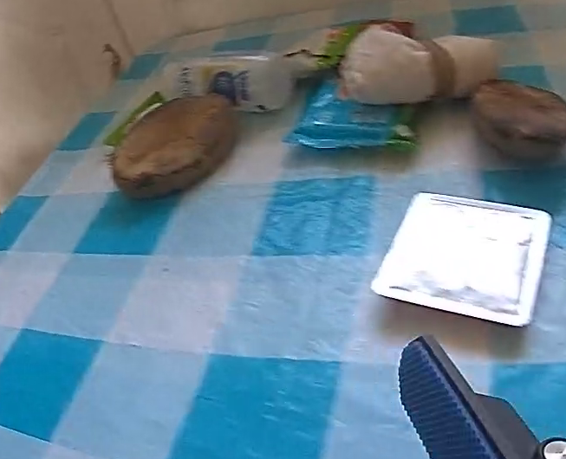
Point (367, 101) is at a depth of 29 cm.
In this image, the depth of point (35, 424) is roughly 20 cm.
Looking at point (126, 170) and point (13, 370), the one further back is point (126, 170).
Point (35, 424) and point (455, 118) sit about 27 cm from each other.
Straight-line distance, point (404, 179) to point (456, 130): 5 cm.
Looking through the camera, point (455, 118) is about 30 cm away.
